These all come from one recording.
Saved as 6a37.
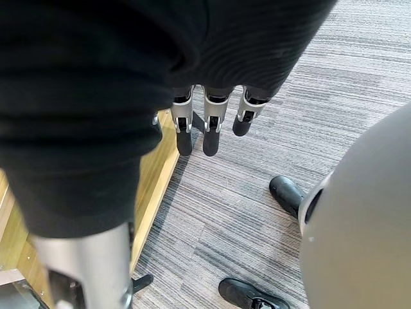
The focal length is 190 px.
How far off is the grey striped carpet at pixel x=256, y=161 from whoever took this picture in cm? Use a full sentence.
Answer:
The grey striped carpet at pixel x=256, y=161 appears at a camera distance of 57.0 centimetres.
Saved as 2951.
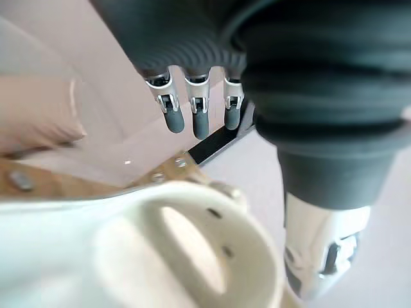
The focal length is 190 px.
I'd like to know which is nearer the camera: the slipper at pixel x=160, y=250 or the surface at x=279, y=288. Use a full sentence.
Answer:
Of the slipper at pixel x=160, y=250 and the surface at x=279, y=288, the shallower in depth is the slipper at pixel x=160, y=250.
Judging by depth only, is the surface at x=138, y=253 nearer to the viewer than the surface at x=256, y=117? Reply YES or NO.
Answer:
NO
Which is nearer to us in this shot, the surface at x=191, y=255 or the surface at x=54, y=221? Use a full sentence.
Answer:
In this photo, of the surface at x=191, y=255 and the surface at x=54, y=221, the one closer to the camera is the surface at x=54, y=221.
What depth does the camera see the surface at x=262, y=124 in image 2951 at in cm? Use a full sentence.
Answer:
The distance between the camera and the surface at x=262, y=124 in image 2951 comes out to 6.3 centimetres.
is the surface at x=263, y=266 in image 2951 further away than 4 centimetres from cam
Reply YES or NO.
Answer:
YES
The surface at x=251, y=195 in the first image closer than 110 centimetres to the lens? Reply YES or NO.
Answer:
YES
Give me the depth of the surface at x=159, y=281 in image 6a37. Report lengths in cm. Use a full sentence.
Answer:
The image puts the surface at x=159, y=281 in image 6a37 at a depth of 62.7 centimetres.
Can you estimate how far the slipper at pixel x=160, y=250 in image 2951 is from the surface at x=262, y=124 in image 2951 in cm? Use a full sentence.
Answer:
Between the surface at x=262, y=124 in image 2951 and the slipper at pixel x=160, y=250 in image 2951, the distance is 8.5 centimetres.
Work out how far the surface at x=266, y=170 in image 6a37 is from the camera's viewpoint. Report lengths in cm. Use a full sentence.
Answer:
The camera is separated from the surface at x=266, y=170 in image 6a37 by 55.6 centimetres.
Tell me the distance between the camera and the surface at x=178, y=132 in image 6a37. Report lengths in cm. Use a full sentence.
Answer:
The surface at x=178, y=132 in image 6a37 sits 15.4 centimetres from the camera.
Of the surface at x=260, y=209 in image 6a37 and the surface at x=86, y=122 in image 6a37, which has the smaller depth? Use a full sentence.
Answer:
Between the surface at x=86, y=122 in image 6a37 and the surface at x=260, y=209 in image 6a37, the nearer to the camera turns out to be the surface at x=86, y=122 in image 6a37.
